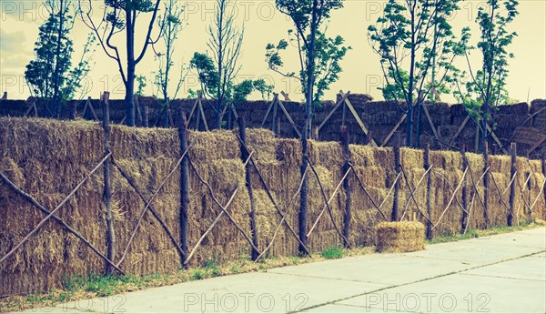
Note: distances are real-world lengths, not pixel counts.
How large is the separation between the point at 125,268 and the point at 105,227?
67cm

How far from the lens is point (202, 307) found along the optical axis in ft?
32.3

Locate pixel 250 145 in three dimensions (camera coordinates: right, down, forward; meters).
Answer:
(-0.36, -0.19, 14.28)

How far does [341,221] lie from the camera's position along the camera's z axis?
17.0 meters

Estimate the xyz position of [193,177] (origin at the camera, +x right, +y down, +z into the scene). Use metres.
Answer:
(-1.18, 0.30, 12.98)

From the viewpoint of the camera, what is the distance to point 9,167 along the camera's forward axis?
33.9 ft

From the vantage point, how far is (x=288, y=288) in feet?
37.4

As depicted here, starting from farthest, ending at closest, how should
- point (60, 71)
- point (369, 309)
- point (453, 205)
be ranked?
point (60, 71) → point (453, 205) → point (369, 309)

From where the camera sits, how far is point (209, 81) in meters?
36.4

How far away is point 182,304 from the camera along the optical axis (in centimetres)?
998

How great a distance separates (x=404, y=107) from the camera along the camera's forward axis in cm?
3566

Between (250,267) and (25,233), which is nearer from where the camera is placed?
(25,233)

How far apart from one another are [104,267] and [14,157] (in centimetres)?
199

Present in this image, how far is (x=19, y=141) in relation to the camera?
34.2ft

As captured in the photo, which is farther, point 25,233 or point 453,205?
point 453,205

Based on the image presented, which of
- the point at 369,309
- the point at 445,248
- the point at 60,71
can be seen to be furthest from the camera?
the point at 60,71

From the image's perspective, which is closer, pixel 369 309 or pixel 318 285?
pixel 369 309

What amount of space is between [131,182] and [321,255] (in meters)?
5.01

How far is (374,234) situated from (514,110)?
19.0 m

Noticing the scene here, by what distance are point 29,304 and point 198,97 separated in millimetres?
31175

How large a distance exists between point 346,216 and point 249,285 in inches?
225

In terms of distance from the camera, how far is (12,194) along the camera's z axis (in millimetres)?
10352

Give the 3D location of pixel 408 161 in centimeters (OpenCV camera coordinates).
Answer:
(303, 10, 1959)
